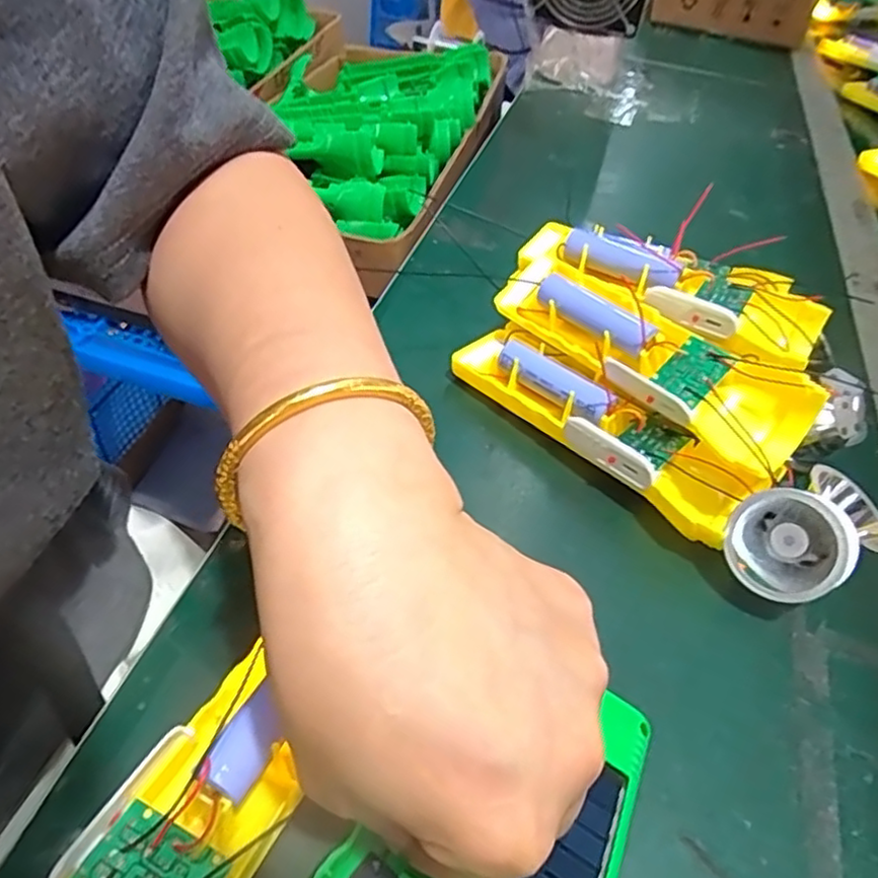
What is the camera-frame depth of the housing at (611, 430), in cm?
34.0
